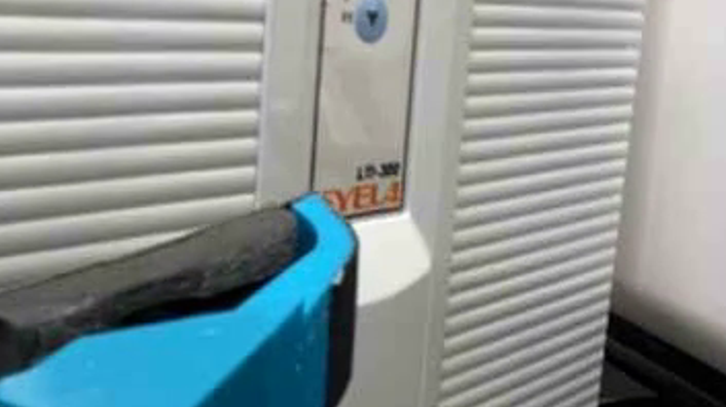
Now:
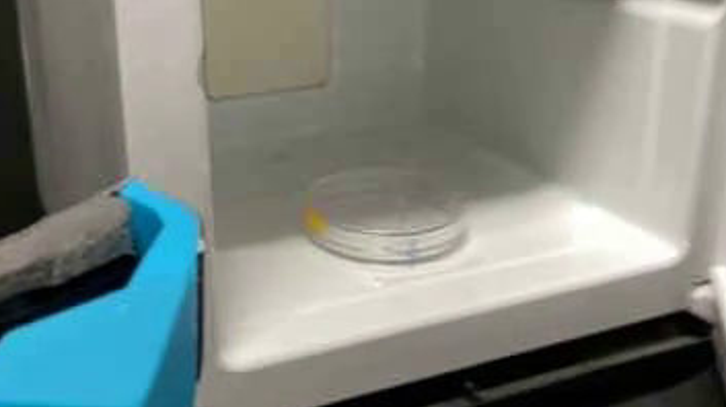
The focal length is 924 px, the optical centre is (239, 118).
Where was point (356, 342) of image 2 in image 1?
out of view
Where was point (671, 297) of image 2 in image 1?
out of view
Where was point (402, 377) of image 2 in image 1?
out of view
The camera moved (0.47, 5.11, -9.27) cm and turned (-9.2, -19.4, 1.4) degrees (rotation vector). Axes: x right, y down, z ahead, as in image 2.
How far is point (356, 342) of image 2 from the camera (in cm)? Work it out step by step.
Match in image 1: out of view, so can't triangulate
Depth by eye: about 33.0 cm
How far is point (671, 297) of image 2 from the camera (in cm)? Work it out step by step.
Match in image 1: out of view, so can't triangulate
Depth by eye: about 37.8 cm
